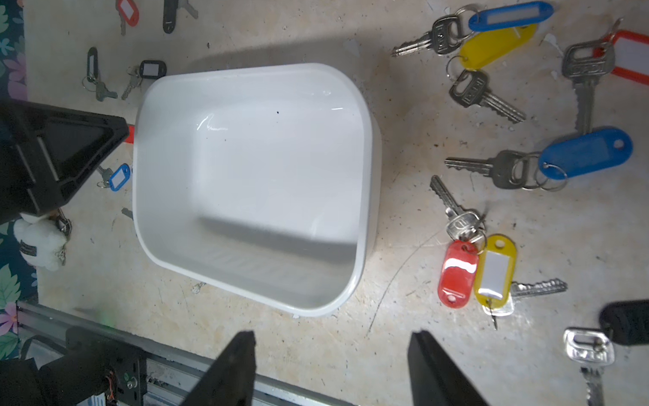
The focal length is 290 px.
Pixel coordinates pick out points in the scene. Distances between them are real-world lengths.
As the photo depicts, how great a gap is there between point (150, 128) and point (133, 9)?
21.3 cm

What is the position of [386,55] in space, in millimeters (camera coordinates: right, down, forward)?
(50, -111, 228)

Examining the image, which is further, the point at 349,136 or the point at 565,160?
the point at 349,136

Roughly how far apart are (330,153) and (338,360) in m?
0.17

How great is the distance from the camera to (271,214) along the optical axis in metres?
0.29

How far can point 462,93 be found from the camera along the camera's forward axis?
0.21 m

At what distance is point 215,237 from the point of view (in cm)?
31.9

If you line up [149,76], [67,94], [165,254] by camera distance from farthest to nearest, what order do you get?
[67,94] > [149,76] > [165,254]

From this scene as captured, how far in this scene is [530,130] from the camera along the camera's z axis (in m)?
0.19

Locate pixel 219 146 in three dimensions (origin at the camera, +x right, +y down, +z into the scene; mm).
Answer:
(-115, -58, 310)

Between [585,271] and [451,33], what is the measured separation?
173 millimetres

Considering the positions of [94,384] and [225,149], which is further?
[94,384]

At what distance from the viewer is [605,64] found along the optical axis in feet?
0.57

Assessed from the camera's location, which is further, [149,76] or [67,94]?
[67,94]

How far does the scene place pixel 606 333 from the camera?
0.611 ft

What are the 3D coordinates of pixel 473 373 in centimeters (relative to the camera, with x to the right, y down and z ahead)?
(10.9, 11.7, 22.2)

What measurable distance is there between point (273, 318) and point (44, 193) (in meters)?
0.21

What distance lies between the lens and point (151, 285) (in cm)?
38.6

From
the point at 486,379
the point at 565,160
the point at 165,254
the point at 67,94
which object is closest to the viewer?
the point at 565,160

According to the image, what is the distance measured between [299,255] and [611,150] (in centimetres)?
23.3

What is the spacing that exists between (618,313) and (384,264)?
144 millimetres

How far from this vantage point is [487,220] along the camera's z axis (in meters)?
0.21

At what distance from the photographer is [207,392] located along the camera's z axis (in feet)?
0.23
